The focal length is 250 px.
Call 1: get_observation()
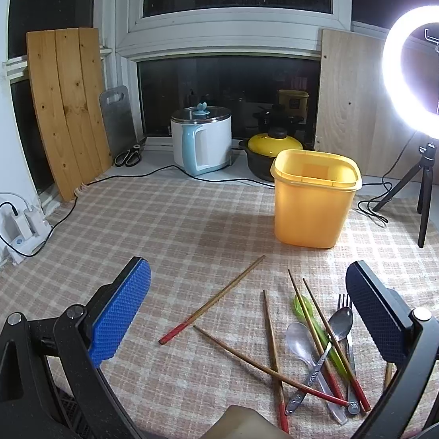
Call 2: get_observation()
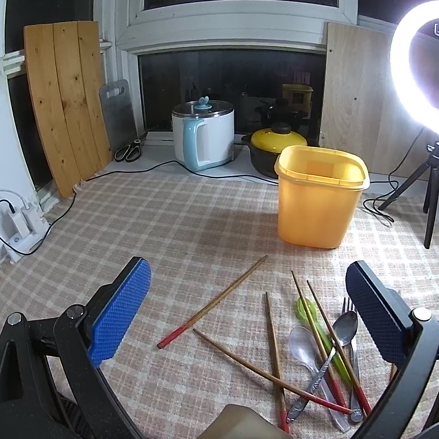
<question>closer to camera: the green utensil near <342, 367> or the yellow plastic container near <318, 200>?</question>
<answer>The green utensil</answer>
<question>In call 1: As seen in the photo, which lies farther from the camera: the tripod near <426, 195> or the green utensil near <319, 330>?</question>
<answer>The tripod</answer>
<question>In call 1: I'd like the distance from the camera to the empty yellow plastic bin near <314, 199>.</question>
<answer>35.5 cm</answer>
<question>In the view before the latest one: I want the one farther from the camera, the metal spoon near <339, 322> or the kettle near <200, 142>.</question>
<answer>The kettle</answer>
